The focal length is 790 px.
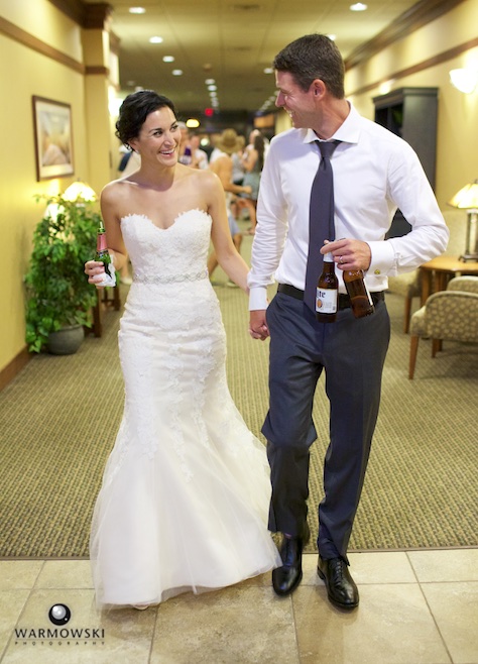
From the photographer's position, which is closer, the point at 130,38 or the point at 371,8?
the point at 371,8

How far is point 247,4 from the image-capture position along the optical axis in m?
9.85

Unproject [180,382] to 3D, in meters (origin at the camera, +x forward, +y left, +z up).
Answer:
(2.91, 0.22, -0.19)

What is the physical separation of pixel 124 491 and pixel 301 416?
0.68 m

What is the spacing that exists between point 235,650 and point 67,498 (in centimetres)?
148

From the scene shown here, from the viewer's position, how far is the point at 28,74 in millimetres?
6727

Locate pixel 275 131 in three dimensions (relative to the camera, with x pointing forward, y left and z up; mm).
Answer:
(28094, -1316, 7157)

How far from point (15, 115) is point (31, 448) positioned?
306cm

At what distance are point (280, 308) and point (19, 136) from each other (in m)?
4.43

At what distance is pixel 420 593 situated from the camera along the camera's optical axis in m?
2.84

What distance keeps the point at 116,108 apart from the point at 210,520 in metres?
9.31

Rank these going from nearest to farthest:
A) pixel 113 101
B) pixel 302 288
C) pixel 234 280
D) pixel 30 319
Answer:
pixel 302 288
pixel 234 280
pixel 30 319
pixel 113 101

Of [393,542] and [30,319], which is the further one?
[30,319]

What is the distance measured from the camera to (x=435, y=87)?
913cm

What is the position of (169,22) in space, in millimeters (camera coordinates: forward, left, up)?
(11070, 973, 4355)

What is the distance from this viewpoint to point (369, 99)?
42.3 feet

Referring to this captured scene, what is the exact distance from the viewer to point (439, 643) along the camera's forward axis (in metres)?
2.54

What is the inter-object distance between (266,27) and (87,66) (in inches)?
127

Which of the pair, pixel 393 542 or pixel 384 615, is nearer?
pixel 384 615

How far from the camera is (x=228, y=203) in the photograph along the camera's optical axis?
1008cm

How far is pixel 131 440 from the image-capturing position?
279cm

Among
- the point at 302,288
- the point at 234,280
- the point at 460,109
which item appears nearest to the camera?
the point at 302,288

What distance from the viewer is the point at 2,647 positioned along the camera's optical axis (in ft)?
8.39
